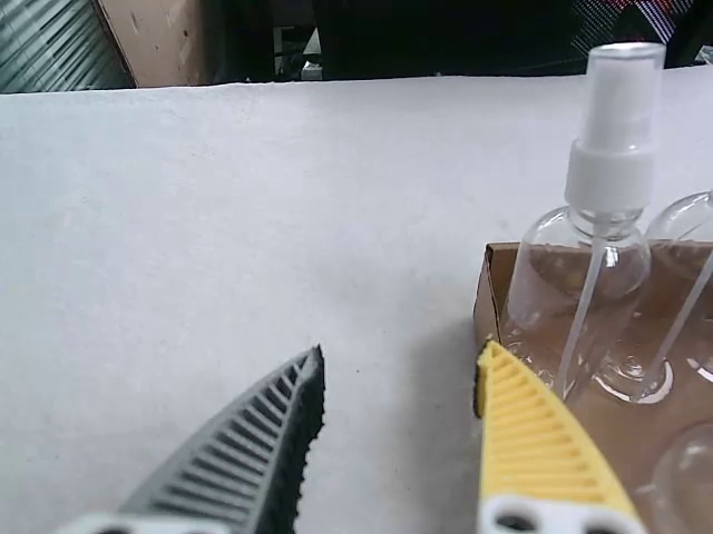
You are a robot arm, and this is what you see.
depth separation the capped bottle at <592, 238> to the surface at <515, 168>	0.185 m.
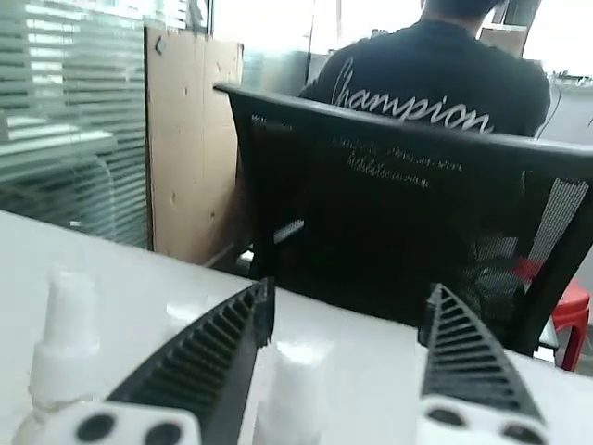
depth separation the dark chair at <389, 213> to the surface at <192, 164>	0.689 m.
